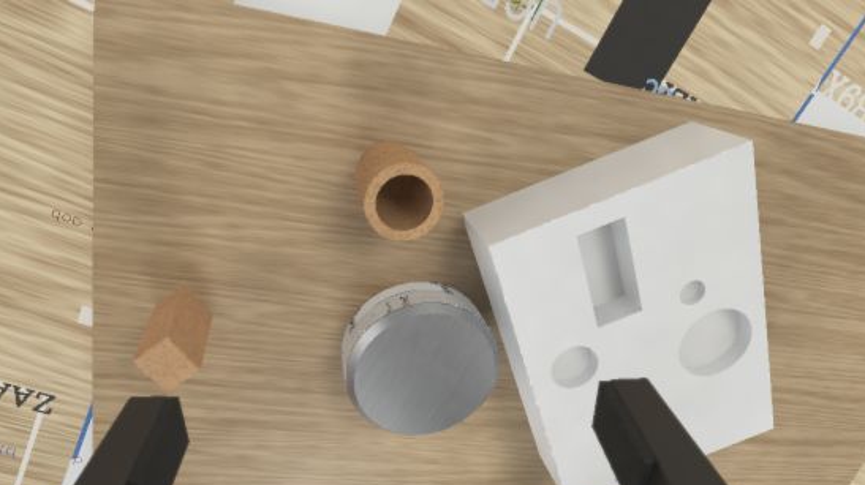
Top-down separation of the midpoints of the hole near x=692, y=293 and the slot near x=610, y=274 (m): 0.05 metres
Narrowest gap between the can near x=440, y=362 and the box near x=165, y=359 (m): 0.07 metres
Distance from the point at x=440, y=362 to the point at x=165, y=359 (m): 0.14 metres
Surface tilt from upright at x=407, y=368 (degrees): 90 degrees
